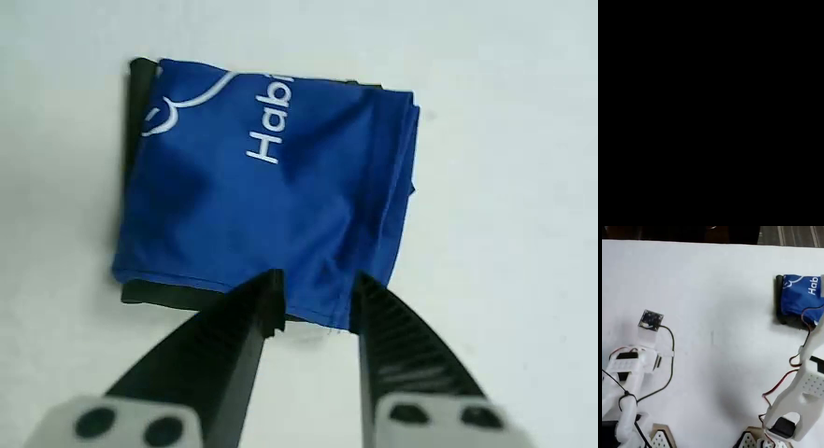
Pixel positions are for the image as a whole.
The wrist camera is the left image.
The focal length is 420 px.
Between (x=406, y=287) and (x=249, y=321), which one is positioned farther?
(x=406, y=287)

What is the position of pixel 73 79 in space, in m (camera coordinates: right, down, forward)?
(-0.149, -0.091, 0.267)

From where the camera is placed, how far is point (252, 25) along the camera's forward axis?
0.296 meters

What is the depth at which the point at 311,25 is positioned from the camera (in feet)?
1.002

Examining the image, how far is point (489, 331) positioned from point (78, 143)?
0.308 m

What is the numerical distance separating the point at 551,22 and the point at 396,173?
232 mm

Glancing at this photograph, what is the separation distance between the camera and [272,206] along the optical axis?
9.56 inches

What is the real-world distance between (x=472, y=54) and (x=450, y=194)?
4.51 inches

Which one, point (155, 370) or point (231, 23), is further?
point (231, 23)

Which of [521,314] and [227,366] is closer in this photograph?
[227,366]

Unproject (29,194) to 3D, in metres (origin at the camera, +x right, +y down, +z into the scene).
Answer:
(-0.169, -0.018, 0.255)

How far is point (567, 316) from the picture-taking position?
0.324 m

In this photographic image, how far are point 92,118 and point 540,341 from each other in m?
0.350

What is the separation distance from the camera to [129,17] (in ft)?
0.913

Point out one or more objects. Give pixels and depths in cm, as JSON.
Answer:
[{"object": "blue shirt", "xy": [272, 196], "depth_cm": 24.5}, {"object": "dark shirt", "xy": [154, 294], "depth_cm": 23.7}]

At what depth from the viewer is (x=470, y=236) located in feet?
1.032

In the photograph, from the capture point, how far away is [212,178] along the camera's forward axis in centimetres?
23.4

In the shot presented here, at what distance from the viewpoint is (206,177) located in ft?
0.765
